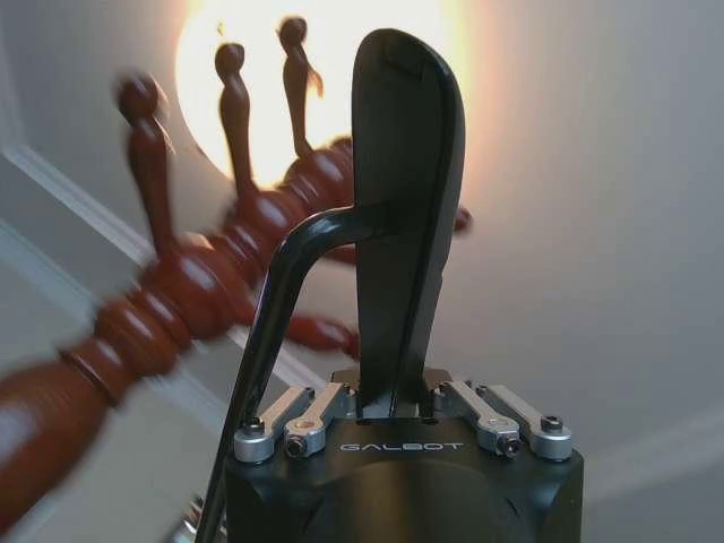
Query: What's the camera depth reading for the dark red post at pixel (194, 294)? Answer in a sentence.
Result: The dark red post at pixel (194, 294) is at a depth of 0.316 meters.
Query: Checking: how far is the point at (552, 48) from my camera right now? Answer in a sentence.
Result: In camera coordinates, the point at (552, 48) has a depth of 0.937 meters.
Query: How far does the point at (62, 377) lie from the point of view of this shot? Answer in a sentence.
Result: Measured from the camera, the point at (62, 377) is 0.266 meters away.
Query: Has the point at (174, 275) got more than 0.23 meters of space between it and the camera?
Result: yep
Query: Could you work out the distance between the dark red post at pixel (194, 294) and the point at (148, 344)? Answer in a sentence.
Result: The straight-line distance between the dark red post at pixel (194, 294) and the point at (148, 344) is 0.044 meters.
Query: Quick one: depth of the point at (110, 341)? Answer in a sentence.
Result: In this image, the depth of the point at (110, 341) is roughly 0.291 meters.
Query: nearer the camera? the point at (148, 344) or the point at (246, 227)
Answer in a sentence.
Result: The point at (148, 344) and the point at (246, 227) differ in depth, and the closer of them is the point at (148, 344).
Query: Estimate depth: the point at (259, 199). Answer in a sentence.
Result: The depth of the point at (259, 199) is 0.371 meters.
